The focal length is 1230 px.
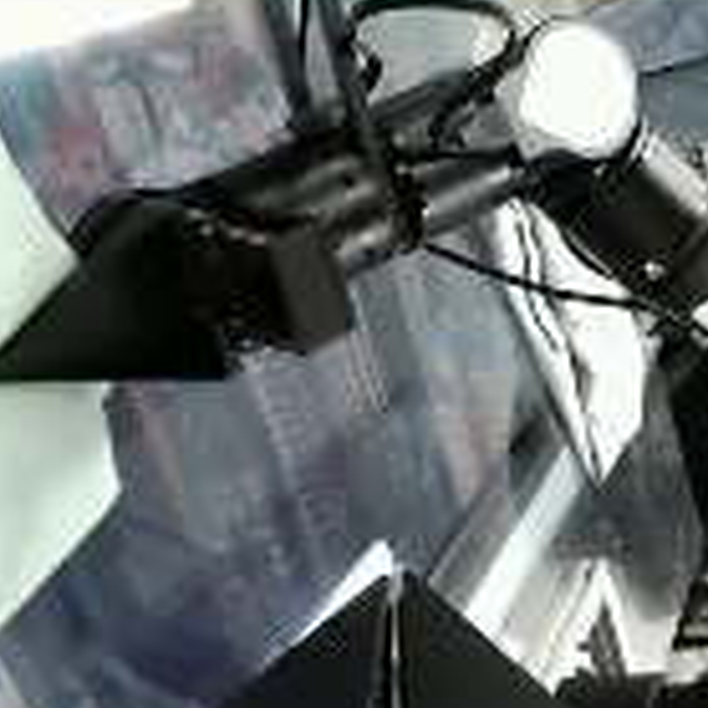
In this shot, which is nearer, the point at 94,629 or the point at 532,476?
the point at 94,629

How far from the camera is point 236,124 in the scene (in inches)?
23.94

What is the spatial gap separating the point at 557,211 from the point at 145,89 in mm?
188

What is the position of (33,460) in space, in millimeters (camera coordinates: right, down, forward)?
(-115, 39, 442)

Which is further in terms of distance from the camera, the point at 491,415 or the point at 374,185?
the point at 491,415

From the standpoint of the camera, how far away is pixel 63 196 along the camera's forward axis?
1.613 feet

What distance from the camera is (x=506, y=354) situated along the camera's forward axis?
2.948 ft

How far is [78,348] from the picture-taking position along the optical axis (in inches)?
16.52

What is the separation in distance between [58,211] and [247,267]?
0.418 ft

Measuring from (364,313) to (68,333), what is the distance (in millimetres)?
319

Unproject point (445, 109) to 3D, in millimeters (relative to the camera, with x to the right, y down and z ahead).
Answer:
(35, -93, 471)

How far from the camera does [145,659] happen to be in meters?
0.503

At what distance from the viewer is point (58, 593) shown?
46.6 centimetres

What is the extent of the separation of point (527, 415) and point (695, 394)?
2.918 ft

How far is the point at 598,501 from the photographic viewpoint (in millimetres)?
1015

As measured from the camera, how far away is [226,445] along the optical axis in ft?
1.902

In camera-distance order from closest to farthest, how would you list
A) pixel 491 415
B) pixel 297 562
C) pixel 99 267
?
pixel 99 267
pixel 297 562
pixel 491 415

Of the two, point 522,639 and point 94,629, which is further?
point 522,639

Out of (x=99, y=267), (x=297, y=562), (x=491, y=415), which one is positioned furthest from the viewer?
(x=491, y=415)

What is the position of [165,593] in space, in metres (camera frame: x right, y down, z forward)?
(-0.081, 0.103, 0.521)

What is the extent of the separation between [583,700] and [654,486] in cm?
40.7

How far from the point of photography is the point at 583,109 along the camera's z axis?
1.584 feet

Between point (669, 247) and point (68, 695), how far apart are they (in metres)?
0.306
